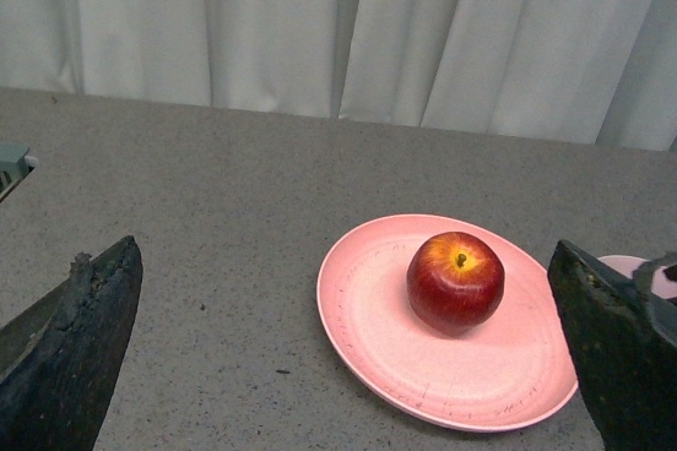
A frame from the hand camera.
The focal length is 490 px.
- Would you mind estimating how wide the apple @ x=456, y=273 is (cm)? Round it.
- Looks like 7 centimetres.
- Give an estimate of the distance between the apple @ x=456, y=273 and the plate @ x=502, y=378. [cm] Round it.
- roughly 9 centimetres
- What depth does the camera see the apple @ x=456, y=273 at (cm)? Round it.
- About 39 centimetres.
